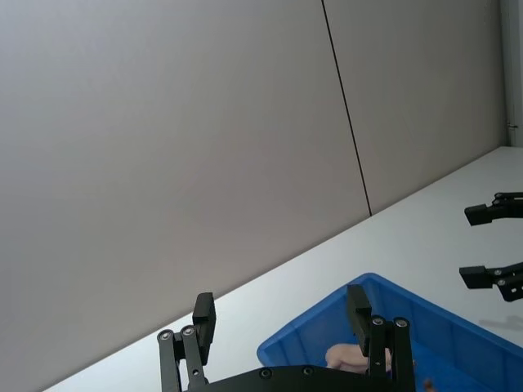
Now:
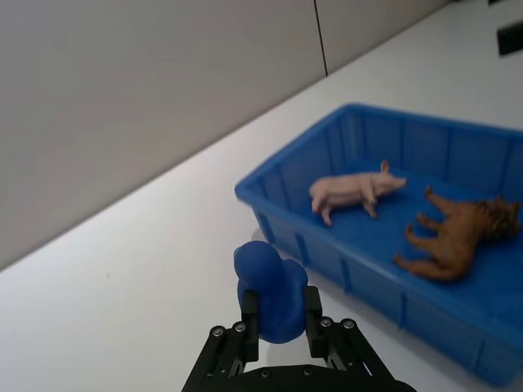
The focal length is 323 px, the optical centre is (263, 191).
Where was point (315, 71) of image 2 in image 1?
[358, 212]
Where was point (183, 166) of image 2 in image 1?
[231, 295]
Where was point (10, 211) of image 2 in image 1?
[93, 324]
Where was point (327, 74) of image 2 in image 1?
[371, 215]
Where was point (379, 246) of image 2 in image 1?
out of view
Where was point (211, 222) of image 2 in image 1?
[242, 363]
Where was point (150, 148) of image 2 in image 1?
[206, 278]
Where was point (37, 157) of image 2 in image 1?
[120, 284]
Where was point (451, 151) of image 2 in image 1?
[456, 342]
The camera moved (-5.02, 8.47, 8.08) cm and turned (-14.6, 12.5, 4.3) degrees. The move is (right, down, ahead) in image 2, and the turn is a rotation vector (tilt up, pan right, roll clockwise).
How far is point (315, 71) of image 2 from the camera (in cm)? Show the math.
Same point in image 1: (358, 212)
Lens distortion: small
Without the rotation = (358, 212) rotated by (14.6, -12.5, -4.3) degrees = (284, 125)
Shift in y = 125 - 71 = 54 px
Pixels from centre = 125 - 191 = -66 px
Depth = (focal length · move down - pixels from centre · move ahead) / shift = (323 · 8.47 - (-66) · 8.08) / 54 = (2735.81 - (-533.28)) / 54 = 3269.09 / 54 = 60.5 cm
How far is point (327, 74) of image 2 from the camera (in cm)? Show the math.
Same point in image 1: (371, 215)
Lens distortion: small
Without the rotation = (371, 215) rotated by (14.6, -12.5, -4.3) degrees = (296, 127)
Shift in y = 127 - 74 = 53 px
Pixels from centre = 127 - 191 = -64 px
Depth = (focal length · move down - pixels from centre · move ahead) / shift = (323 · 8.47 - (-64) · 8.08) / 53 = (2735.81 - (-517.12)) / 53 = 3252.93 / 53 = 61.4 cm
